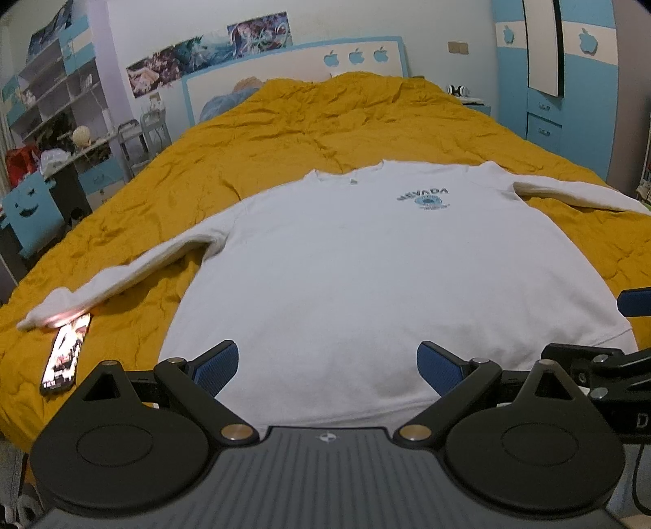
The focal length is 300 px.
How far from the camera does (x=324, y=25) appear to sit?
1.602 m

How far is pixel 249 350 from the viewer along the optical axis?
0.940ft

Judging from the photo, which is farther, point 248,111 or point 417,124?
point 248,111

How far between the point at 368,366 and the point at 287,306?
0.117 m

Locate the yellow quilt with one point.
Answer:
[326, 118]

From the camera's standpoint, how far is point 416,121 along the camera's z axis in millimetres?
1053

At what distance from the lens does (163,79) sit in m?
1.727

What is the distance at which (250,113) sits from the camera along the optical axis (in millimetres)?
1438

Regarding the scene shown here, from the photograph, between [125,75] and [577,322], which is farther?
[125,75]

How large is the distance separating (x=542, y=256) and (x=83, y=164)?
2.681 m

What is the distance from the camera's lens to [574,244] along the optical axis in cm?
29.7

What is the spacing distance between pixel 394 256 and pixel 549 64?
1.966 m

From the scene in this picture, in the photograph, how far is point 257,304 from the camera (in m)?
0.341

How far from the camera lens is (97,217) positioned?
0.783 meters

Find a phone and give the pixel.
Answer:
(65,354)

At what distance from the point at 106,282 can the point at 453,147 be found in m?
0.905

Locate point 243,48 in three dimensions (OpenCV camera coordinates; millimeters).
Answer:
(-610, -1599, 1668)

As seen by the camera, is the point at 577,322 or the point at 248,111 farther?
the point at 248,111

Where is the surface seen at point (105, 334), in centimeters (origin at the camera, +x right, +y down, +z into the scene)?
(-34.2, 9.7, 36.2)
